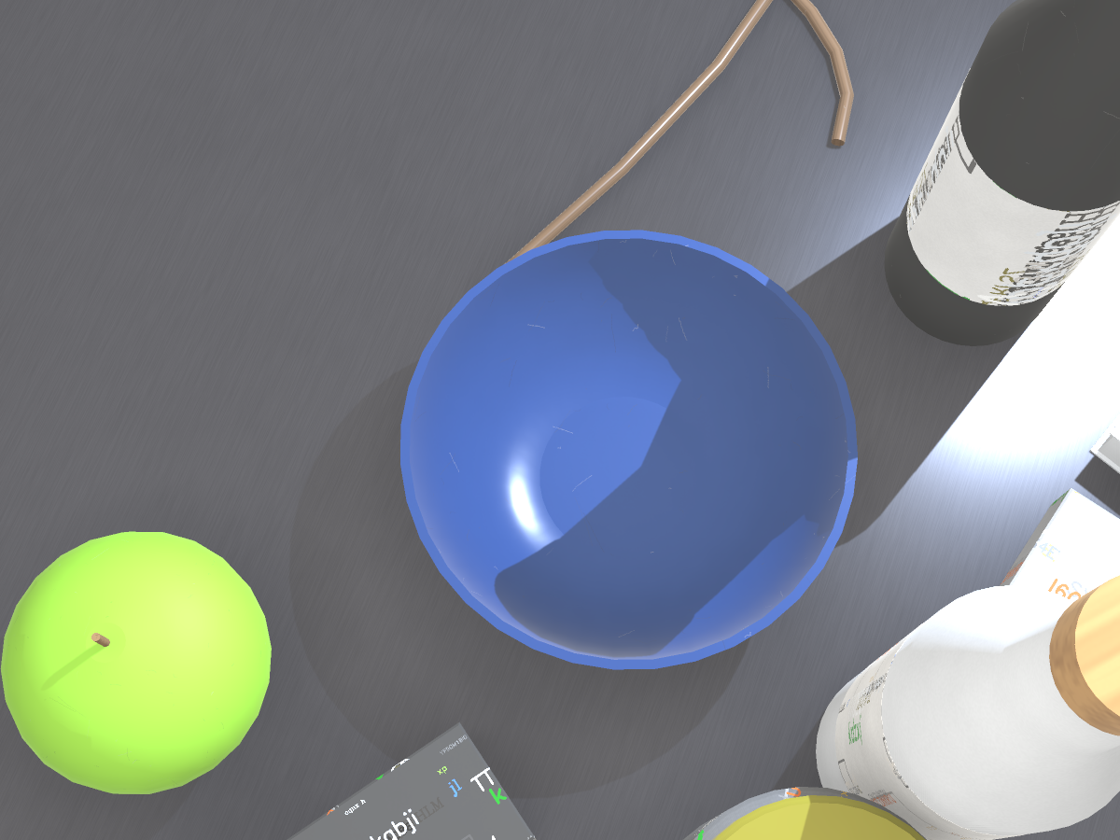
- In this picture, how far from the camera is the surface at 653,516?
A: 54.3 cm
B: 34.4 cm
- A
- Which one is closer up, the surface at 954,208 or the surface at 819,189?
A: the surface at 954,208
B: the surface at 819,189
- A
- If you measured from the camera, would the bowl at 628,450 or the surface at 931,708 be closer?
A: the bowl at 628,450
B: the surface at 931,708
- B
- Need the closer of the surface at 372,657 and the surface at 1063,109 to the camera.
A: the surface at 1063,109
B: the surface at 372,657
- A
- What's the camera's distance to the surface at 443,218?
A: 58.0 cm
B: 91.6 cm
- A
